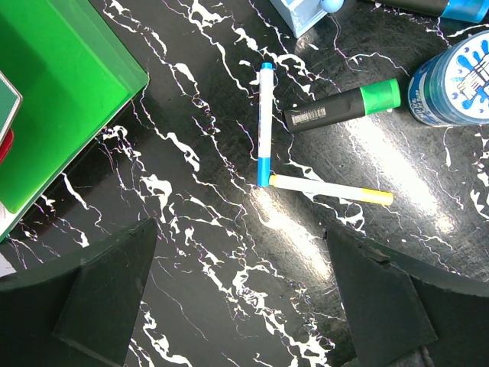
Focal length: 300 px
Are the fingertips left or right of the yellow-capped marker at pixel (328,187) from this viewpoint? Format: JSON
=> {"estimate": "left"}
Is the blue-capped marker at pixel (265,126) at a distance of at most 10 centimetres from the gripper's fingertips, in a straight line? Format: JSON
=> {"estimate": false}
Which way, up or down in the image, would the yellow-capped marker at pixel (328,187) have to slide to end up at the blue-capped marker at pixel (265,126)? Format: JSON
=> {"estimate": "up"}
Would the fingertips overshoot the yellow-capped marker at pixel (328,187) if the gripper advanced 7 centimetres? Format: JSON
=> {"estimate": false}
